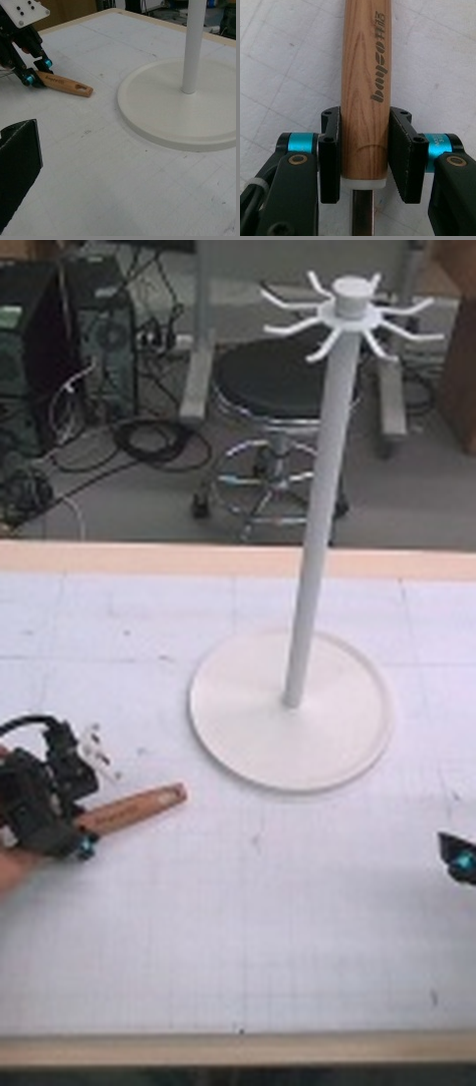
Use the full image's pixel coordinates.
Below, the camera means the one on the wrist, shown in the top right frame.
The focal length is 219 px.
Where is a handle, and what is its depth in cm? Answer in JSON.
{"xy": [365, 70], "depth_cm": 7.8}
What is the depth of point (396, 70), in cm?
11.0
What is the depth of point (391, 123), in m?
0.082
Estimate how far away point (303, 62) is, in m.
0.112
